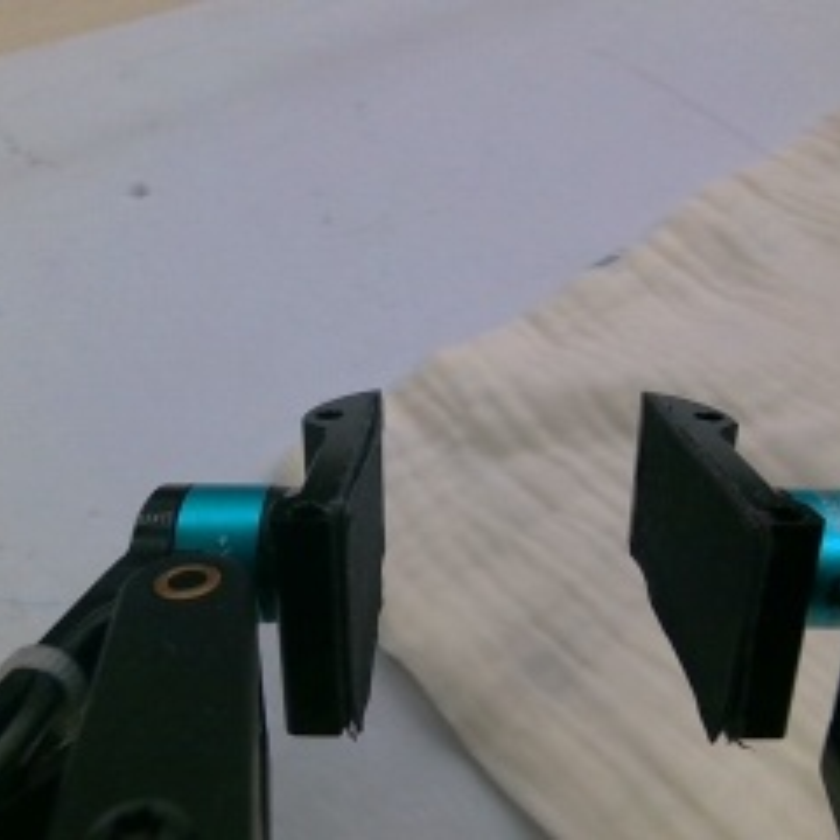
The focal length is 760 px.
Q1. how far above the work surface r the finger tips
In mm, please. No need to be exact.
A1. 61

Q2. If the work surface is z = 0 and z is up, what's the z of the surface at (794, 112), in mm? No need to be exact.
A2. 0

